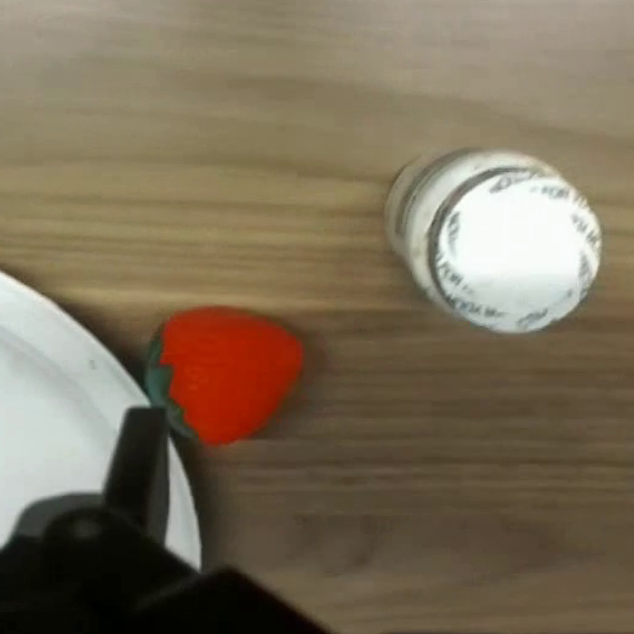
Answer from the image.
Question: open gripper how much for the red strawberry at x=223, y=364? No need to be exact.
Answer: For the red strawberry at x=223, y=364, the width is 4cm.

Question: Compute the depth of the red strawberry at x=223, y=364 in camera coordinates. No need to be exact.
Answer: The red strawberry at x=223, y=364 is at a depth of 27cm.

